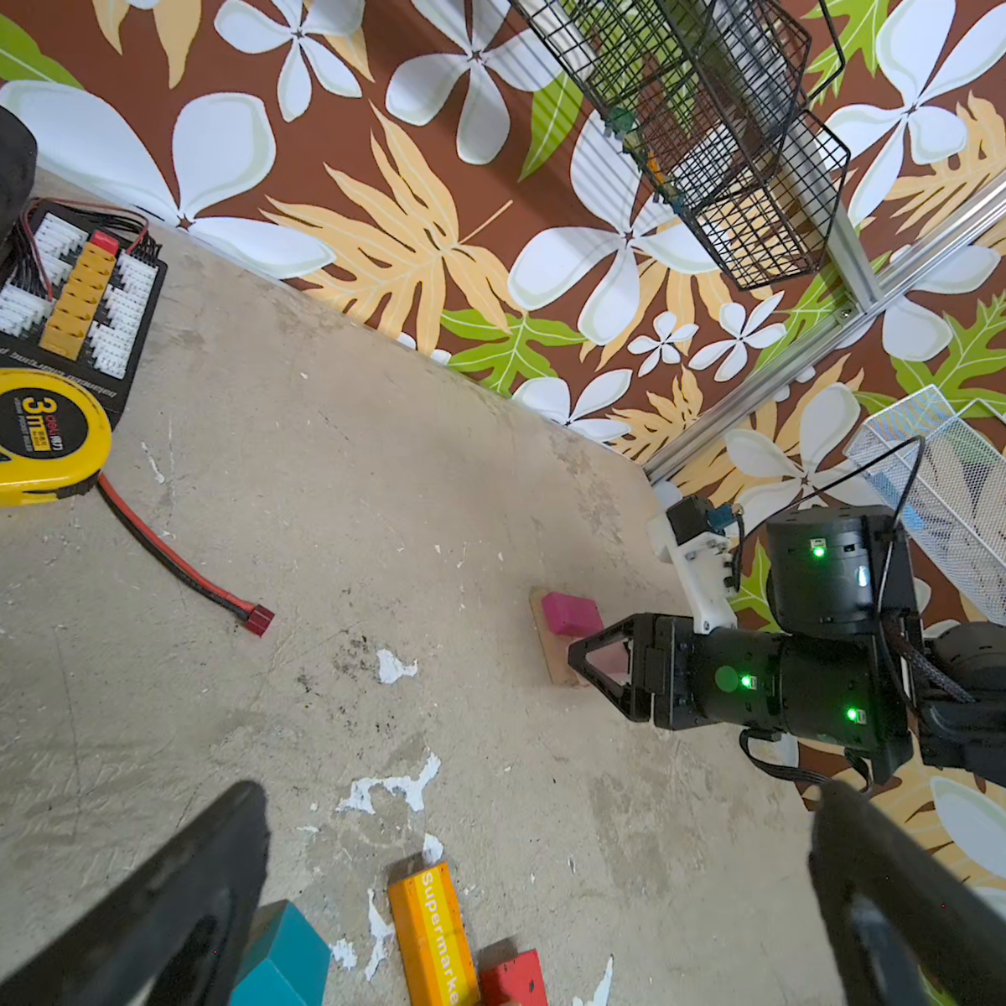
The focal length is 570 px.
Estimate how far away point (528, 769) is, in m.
0.389
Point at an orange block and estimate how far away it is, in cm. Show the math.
Pixel: (440, 972)
Endpoints: (401, 947), (464, 933)
Size in pixels = sqrt((464 - 401)^2 + (947 - 933)^2) = 65 px
Real size: about 3.1 cm
Depth = focal length * real size / size in pixels = 570 * 3.1 / 65 = 27.2 cm
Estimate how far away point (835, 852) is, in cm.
8.8
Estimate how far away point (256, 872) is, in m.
0.091
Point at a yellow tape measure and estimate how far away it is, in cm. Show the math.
Pixel: (33, 434)
Endpoints: (20, 369), (37, 503)
Size in pixels = sqrt((37 - 20)^2 + (503 - 369)^2) = 135 px
Real size: about 5.9 cm
Depth = focal length * real size / size in pixels = 570 * 5.9 / 135 = 24.9 cm
